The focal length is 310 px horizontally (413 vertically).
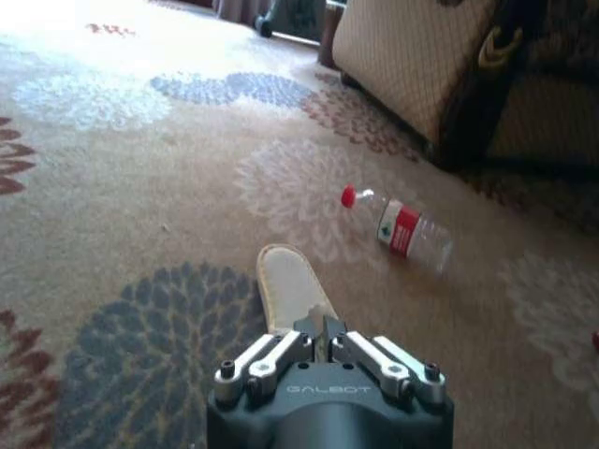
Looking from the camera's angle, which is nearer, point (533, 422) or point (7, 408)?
point (7, 408)

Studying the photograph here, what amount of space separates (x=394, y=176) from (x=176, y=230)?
542 mm

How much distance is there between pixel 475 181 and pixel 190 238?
0.801 meters

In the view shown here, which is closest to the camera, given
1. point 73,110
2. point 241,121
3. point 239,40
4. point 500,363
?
point 500,363

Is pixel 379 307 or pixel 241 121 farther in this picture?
pixel 241 121

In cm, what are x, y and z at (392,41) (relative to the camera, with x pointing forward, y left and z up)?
(104.4, -30.1, 48.6)

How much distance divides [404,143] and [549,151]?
1.586ft

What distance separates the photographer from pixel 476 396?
36.1cm

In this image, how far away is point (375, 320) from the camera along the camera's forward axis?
41.6 cm

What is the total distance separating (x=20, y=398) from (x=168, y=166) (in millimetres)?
391

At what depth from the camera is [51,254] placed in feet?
1.250

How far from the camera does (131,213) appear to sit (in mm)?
472

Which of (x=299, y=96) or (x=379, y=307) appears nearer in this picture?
(x=379, y=307)

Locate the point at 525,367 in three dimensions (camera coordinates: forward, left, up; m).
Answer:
(0.409, -0.297, -0.139)

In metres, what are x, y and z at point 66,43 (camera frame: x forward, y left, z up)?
(1.007, 0.795, 0.467)

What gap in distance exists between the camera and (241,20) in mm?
2299

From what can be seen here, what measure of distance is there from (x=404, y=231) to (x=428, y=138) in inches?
19.17

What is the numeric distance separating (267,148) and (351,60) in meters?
0.729

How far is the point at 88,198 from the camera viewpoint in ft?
1.557

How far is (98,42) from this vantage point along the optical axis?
3.608 feet

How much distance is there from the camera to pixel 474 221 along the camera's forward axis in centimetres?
69.6

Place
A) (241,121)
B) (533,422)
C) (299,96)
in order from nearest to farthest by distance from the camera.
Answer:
(533,422)
(241,121)
(299,96)

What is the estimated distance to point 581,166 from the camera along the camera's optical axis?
3.555ft
